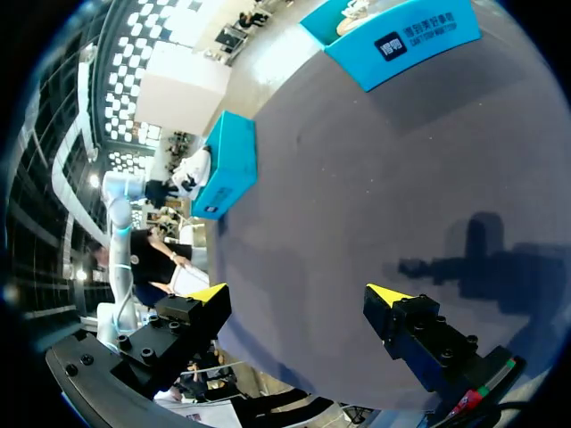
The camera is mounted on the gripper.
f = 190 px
Measured from the camera, the surface at (391, 198) is 10.9 in away.
The surface at (325, 269) sits 14.1 in from the camera.
The distance from the camera to the surface at (395, 302) comes out to 3.1 in.
As the crow flies, the surface at (395, 302) to the surface at (325, 269) is 11.3 in.
The z-distance from the camera to the surface at (384, 144) is 11.3 in.
